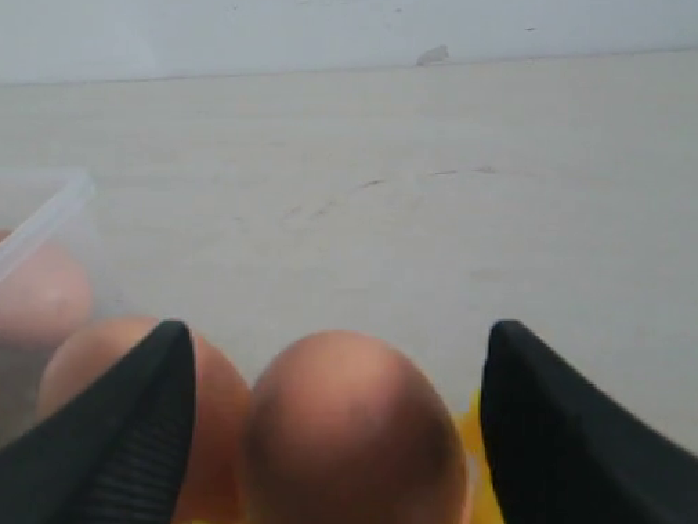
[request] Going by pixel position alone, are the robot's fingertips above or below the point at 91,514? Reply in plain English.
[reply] In the picture, the robot's fingertips are above the point at 91,514.
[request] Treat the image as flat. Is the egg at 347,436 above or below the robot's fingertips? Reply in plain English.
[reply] In the image, the egg at 347,436 is below the robot's fingertips.
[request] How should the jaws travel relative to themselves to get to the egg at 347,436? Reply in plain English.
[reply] Move 0.0 inches to the right, 0.0 inches down and 0.6 inches back.
